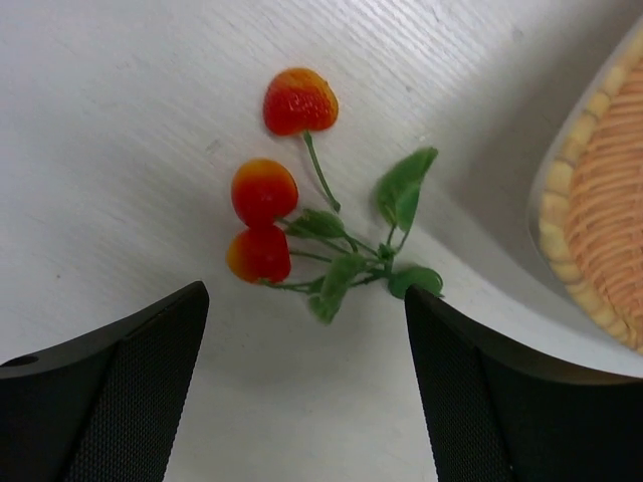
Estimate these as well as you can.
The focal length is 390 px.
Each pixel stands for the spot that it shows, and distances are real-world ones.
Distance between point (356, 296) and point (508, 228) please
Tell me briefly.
Around 0.072 meters, point to point.
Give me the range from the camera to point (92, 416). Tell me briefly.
Looks like 0.075 meters.
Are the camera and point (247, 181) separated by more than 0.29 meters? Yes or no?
No
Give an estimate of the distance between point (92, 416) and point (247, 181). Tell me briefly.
Looks like 0.088 meters.
